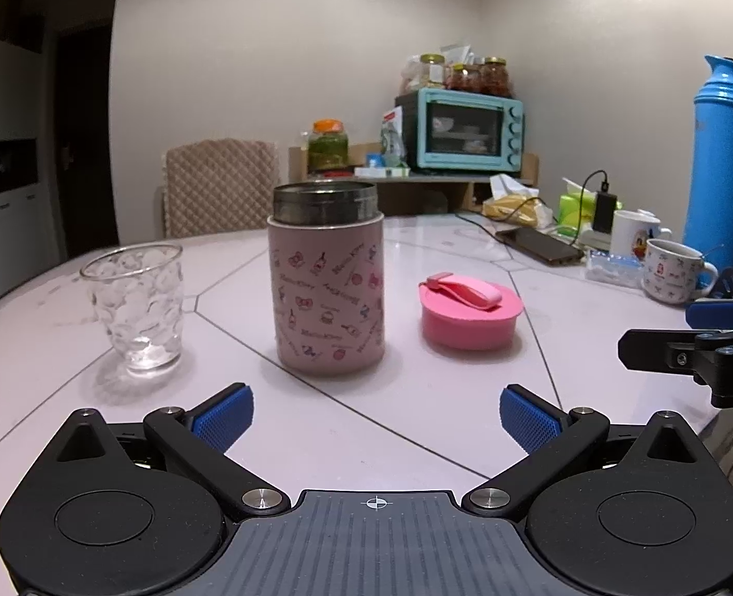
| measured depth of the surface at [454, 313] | 0.295 meters |
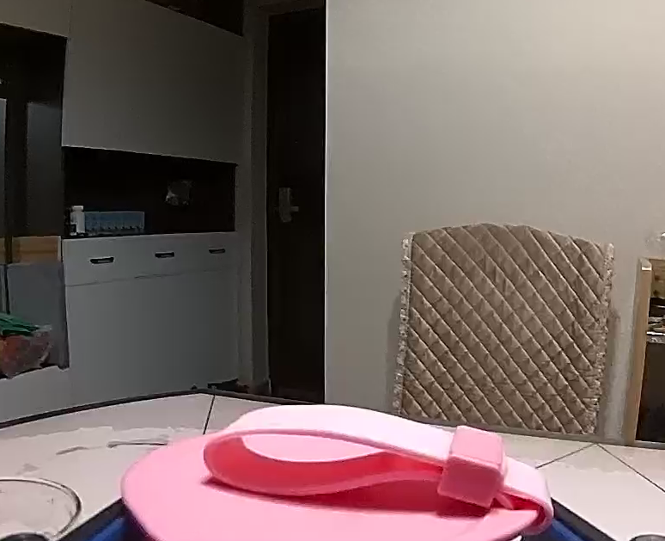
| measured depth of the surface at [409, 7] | 1.411 meters |
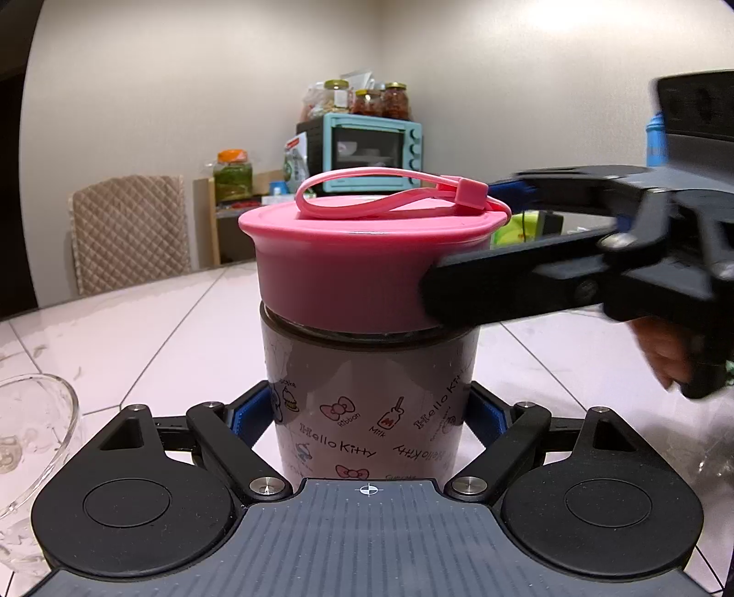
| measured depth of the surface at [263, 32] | 1.025 meters |
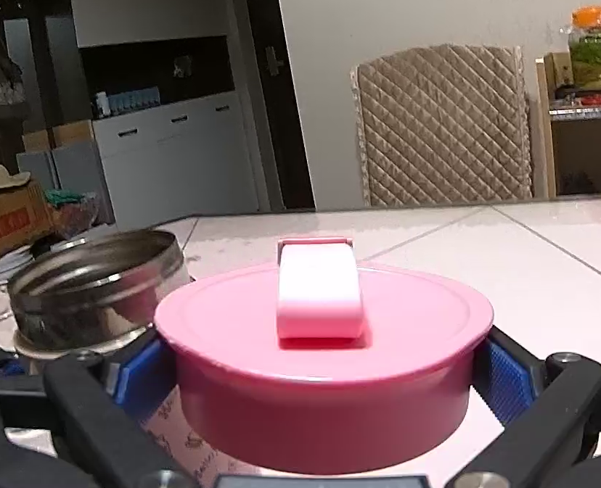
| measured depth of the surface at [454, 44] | 1.264 meters |
